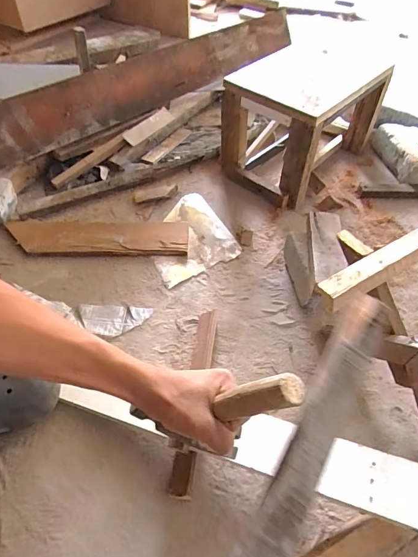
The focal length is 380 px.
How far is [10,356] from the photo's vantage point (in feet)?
1.09

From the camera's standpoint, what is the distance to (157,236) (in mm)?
742

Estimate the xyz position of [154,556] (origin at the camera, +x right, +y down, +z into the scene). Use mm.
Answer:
(-62, 320, 435)

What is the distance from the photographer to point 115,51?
1161 millimetres

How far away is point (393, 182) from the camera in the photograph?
0.88m

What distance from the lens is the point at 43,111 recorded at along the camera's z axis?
0.81 m

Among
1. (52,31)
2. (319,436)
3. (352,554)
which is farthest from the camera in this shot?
(52,31)

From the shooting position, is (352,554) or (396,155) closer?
(352,554)

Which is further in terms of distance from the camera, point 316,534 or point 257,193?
point 257,193

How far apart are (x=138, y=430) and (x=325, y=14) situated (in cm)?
207.3

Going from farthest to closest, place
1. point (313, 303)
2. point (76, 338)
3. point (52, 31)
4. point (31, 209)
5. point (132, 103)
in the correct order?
point (52, 31)
point (132, 103)
point (31, 209)
point (313, 303)
point (76, 338)

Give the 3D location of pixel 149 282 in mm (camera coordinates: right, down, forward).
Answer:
(-110, 7, 690)

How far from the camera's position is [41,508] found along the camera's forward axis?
0.46 metres

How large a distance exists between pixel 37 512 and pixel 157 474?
14.8 centimetres

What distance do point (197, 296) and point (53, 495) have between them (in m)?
0.36

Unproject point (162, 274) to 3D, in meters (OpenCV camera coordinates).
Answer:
(-0.087, -0.007, 0.699)

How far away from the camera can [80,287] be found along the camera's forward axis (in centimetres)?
68.1

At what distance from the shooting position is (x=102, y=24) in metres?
1.55

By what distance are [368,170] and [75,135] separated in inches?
28.68

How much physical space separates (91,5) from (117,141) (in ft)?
3.55

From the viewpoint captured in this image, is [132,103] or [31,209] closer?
[31,209]

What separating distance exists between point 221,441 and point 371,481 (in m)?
0.20

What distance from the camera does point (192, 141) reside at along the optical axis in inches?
39.35
